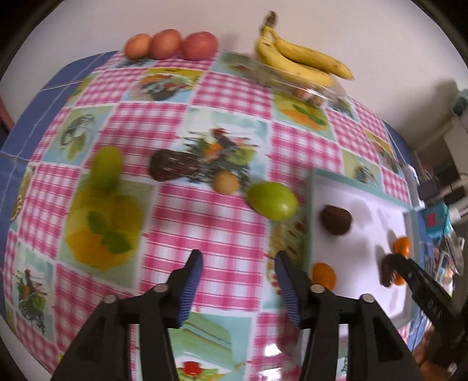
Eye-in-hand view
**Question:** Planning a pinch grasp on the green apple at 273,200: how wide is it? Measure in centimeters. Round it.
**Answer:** 4cm

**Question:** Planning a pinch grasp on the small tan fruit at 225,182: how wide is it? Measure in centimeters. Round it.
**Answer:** 3cm

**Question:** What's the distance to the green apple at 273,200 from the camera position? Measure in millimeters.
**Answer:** 173mm

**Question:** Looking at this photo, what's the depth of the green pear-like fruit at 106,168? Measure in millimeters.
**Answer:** 148mm

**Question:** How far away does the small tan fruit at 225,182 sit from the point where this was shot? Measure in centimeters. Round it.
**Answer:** 18cm

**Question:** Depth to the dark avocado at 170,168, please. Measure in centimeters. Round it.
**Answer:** 17cm

